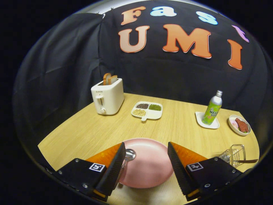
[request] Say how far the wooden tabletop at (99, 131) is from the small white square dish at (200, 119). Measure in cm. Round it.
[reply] approx. 52 cm
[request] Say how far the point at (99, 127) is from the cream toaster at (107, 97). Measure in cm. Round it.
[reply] approx. 17 cm
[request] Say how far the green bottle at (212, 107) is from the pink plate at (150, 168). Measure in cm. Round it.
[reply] approx. 38 cm
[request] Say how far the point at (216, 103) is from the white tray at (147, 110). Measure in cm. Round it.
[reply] approx. 36 cm
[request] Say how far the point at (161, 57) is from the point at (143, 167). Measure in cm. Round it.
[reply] approx. 75 cm
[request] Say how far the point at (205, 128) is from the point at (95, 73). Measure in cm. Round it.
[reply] approx. 103 cm
